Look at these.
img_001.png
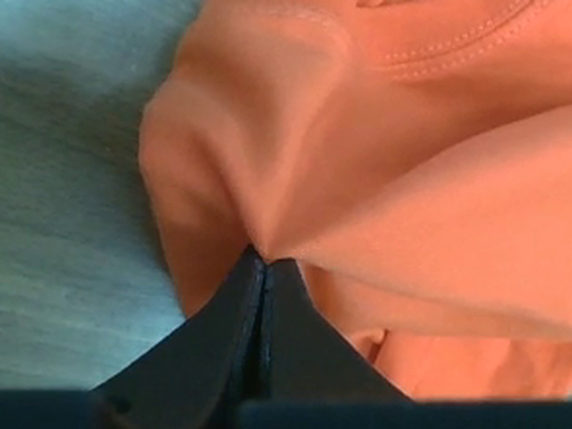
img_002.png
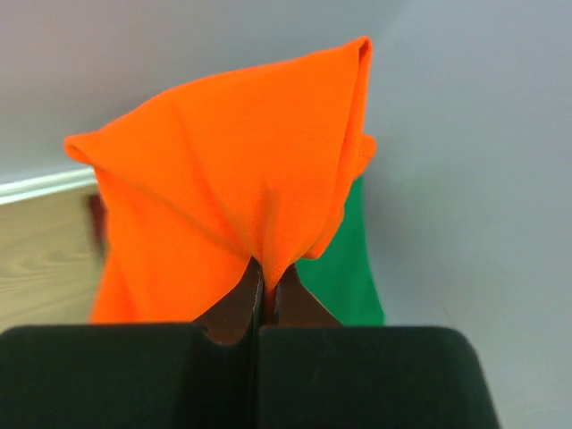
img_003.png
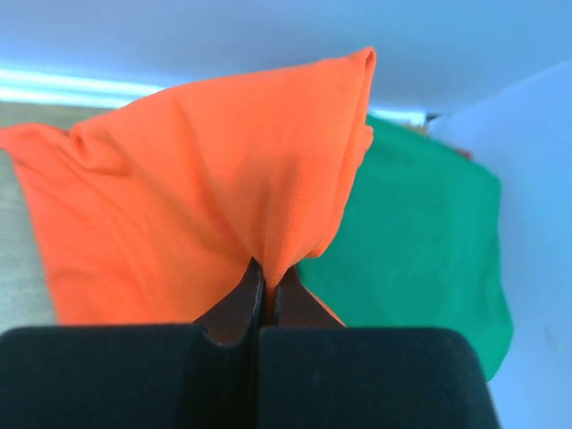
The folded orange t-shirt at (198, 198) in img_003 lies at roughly 0.159 m from the camera.
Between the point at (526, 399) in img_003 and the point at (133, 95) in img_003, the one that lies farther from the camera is the point at (526, 399) in img_003.
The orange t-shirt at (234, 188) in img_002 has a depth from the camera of 0.144 m.
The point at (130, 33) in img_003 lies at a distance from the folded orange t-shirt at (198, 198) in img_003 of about 0.131 m.
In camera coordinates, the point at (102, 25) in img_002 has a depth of 0.195 m.
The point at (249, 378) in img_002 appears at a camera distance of 0.055 m.
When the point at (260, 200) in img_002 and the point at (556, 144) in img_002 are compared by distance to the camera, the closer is the point at (260, 200) in img_002.
